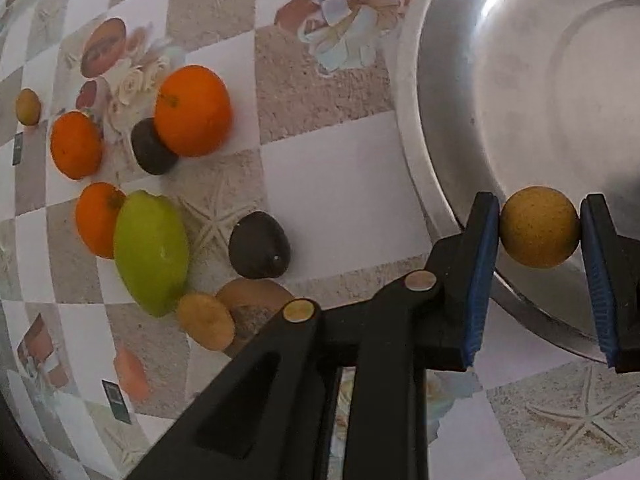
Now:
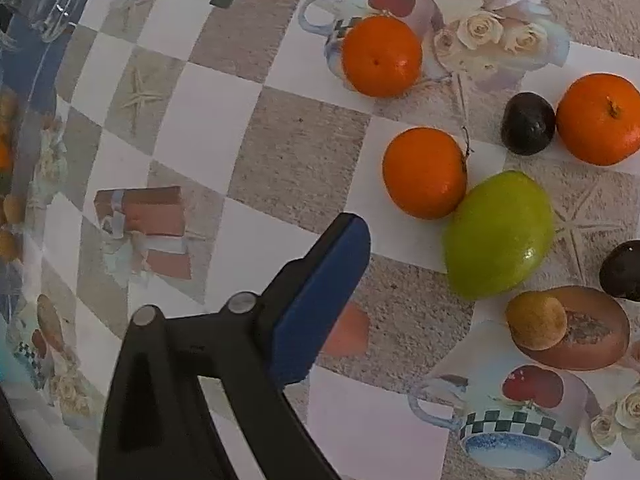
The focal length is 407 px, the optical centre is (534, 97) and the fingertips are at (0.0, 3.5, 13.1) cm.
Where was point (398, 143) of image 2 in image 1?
[79, 207]
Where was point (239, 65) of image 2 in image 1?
[34, 201]
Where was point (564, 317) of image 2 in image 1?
[224, 313]
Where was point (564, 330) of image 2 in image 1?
[229, 324]
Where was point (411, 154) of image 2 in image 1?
[83, 210]
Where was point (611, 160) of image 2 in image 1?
[210, 147]
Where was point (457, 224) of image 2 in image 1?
[116, 255]
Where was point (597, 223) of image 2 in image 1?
[233, 211]
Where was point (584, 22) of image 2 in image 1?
[194, 31]
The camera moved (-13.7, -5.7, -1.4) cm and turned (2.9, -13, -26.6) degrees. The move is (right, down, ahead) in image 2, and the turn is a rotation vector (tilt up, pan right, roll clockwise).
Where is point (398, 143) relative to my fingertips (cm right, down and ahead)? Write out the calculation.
In image 1: (79, 207)
Lens distortion: too large to triangulate
Depth by eye ≈ 14.9 cm
Right of the camera ≈ -5.2 cm
Down from the camera ≈ 1.8 cm
From the fingertips = (right, down, depth) - fingertips = (-5.2, 1.8, 14.9) - (0.0, 3.5, 13.1) = (-5.2, -1.7, 1.8) cm
Between the fingers? no
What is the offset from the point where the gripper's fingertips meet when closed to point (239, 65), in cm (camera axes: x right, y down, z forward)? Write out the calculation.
In image 1: (34, 201)
Lens distortion: too large to triangulate
Depth by eye ≈ 18.0 cm
Right of the camera ≈ -16.2 cm
Down from the camera ≈ -1.7 cm
From the fingertips = (right, down, depth) - fingertips = (-16.2, -1.7, 18.0) - (0.0, 3.5, 13.1) = (-16.2, -5.2, 4.9) cm
Between the fingers? no
